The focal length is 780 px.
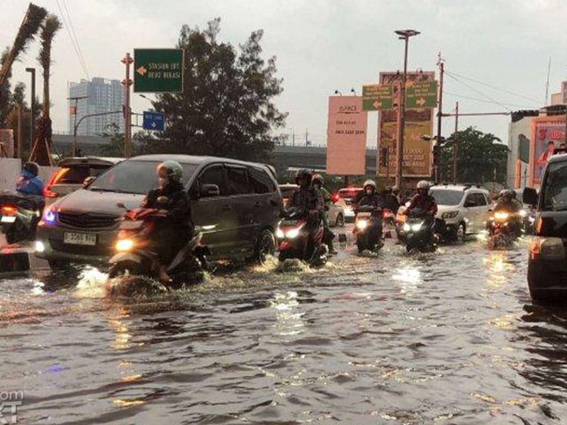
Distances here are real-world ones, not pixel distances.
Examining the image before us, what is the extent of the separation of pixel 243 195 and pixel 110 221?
280cm

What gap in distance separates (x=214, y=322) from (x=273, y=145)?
171ft

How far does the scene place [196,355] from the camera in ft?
19.7

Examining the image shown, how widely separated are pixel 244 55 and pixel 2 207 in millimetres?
45046

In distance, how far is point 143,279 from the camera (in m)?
8.79

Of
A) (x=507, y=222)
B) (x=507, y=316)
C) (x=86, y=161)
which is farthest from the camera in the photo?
(x=507, y=222)

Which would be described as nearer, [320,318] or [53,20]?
[320,318]

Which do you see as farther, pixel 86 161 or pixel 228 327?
pixel 86 161

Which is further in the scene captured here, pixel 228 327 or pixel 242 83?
pixel 242 83

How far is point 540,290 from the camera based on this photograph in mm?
9058

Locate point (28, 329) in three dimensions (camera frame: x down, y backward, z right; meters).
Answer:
(1.01, -6.69, -2.21)

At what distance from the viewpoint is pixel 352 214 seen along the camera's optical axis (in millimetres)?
26811

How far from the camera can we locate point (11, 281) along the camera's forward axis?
10.3 m

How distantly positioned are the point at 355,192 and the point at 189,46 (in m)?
25.0

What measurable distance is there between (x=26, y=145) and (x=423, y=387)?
7698 cm

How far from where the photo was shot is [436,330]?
7506 millimetres

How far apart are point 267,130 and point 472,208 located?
35814 millimetres

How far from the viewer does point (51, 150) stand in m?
28.0

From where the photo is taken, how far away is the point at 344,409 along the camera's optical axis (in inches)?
181

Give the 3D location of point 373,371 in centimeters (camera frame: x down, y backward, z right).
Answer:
(115, -561, 65)

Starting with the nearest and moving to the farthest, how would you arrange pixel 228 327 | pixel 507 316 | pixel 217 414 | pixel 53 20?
1. pixel 217 414
2. pixel 228 327
3. pixel 507 316
4. pixel 53 20

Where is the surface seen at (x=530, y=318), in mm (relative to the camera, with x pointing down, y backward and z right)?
(1144, -8441, 2669)

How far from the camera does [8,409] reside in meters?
4.34
